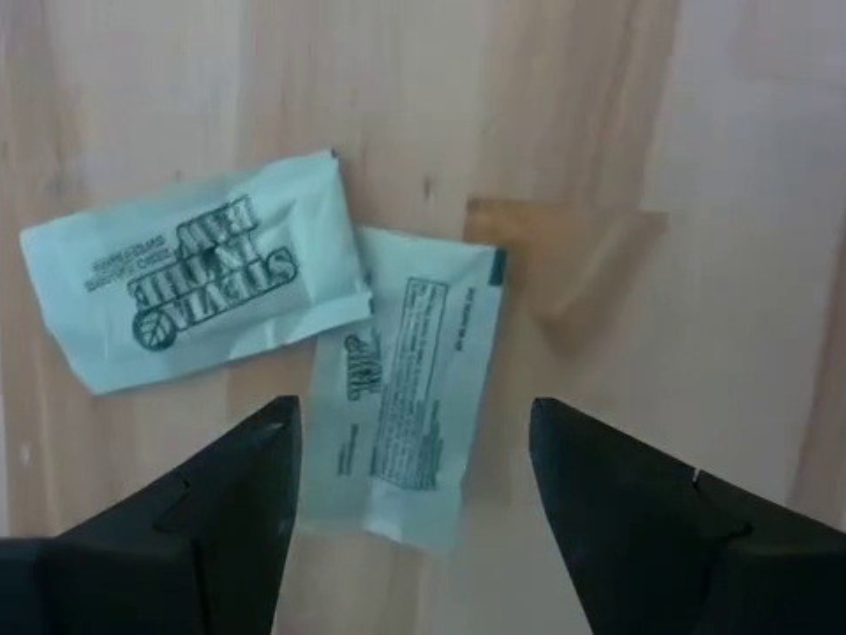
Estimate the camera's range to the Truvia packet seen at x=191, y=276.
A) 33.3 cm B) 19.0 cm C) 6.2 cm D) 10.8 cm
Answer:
D
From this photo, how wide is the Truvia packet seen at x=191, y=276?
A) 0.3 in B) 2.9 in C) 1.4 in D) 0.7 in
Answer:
C
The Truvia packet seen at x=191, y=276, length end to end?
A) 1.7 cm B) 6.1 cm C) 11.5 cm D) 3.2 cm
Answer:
B
